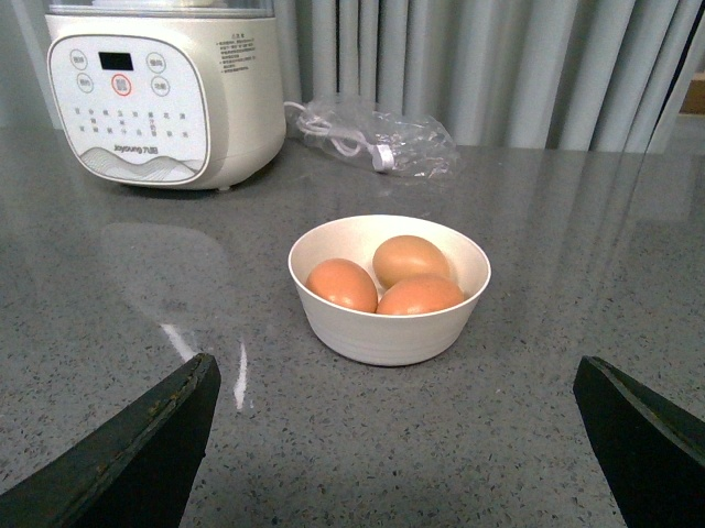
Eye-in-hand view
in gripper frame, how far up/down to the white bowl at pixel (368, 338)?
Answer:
7.5 centimetres down
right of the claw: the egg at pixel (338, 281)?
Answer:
nope
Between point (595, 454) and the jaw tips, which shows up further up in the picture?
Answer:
the jaw tips
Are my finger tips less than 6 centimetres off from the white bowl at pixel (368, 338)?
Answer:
nope
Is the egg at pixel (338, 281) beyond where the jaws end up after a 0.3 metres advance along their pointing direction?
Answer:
nope
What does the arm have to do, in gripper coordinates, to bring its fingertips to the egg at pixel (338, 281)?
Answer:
1.7 centimetres left, 6.1 centimetres down and 13.7 centimetres forward
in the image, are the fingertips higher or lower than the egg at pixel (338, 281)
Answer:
lower
